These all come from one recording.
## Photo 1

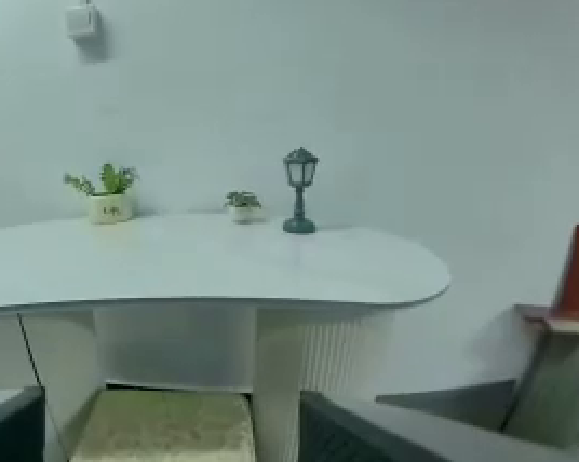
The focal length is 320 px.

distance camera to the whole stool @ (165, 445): 52.5 cm
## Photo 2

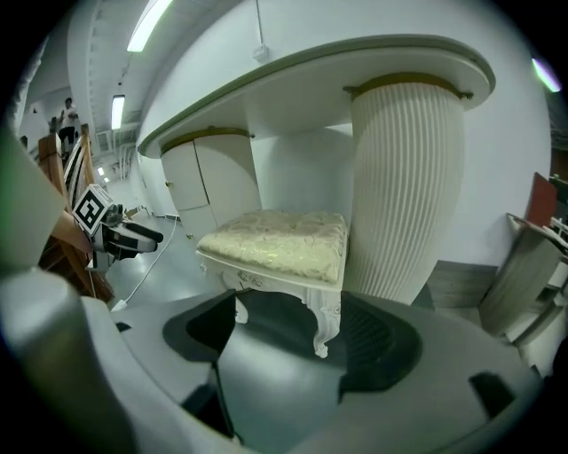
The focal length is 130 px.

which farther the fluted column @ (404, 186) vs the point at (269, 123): the point at (269, 123)
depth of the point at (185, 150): 34.2 cm
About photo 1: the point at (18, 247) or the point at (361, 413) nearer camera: the point at (361, 413)
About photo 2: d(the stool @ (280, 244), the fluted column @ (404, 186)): 25.8 cm
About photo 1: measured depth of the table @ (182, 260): 57.6 cm
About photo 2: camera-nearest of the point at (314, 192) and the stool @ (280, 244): the stool @ (280, 244)
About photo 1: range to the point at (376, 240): 75.6 cm
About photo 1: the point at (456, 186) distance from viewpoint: 105.7 cm
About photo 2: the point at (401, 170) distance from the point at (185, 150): 57.9 cm
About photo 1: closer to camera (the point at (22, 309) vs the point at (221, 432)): the point at (22, 309)
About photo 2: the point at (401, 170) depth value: 18.9 cm
